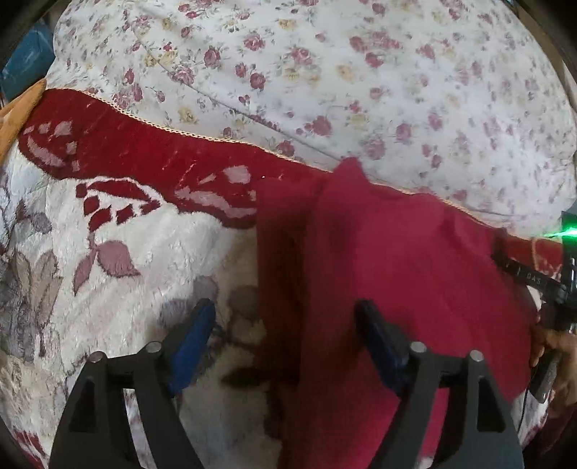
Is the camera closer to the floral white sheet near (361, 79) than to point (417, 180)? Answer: Yep.
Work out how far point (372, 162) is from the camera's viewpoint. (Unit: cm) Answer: 26.3 cm.
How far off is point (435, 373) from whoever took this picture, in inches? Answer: 2.1 in.
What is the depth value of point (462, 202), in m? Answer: 0.282 m.
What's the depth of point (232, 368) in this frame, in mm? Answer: 112 mm.
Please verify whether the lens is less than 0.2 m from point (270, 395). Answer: Yep.
